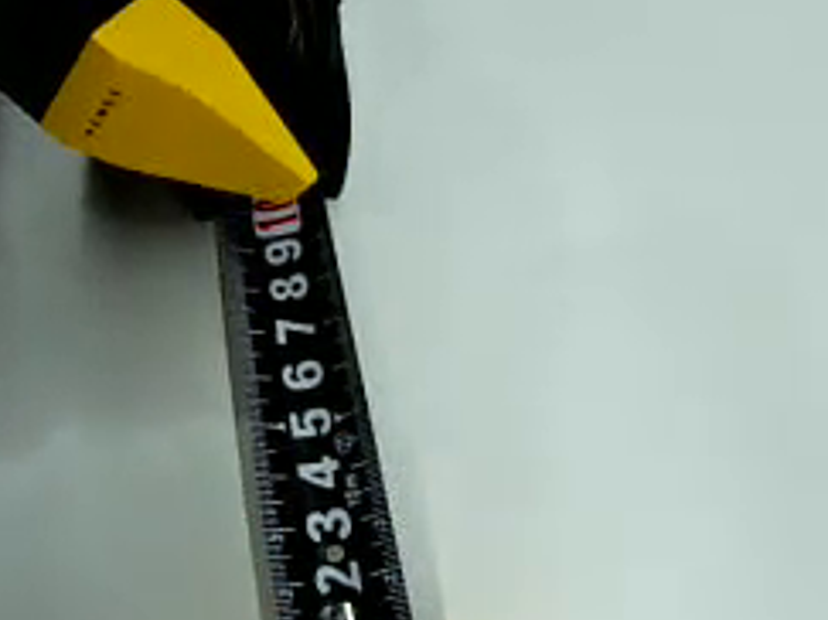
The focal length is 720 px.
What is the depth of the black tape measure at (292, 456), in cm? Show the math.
True size ≈ 2.3 cm
Edge pixels: (247, 466), (374, 439)
Size in pixels = √((374 - 247)² + (466 - 439)²) = 130 px
Depth = focal length · true size / size in pixels = 720 · 2.3 / 130 = 12.7 cm
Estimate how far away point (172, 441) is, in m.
0.147
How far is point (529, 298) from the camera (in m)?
0.157
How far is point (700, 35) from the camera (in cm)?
19.0
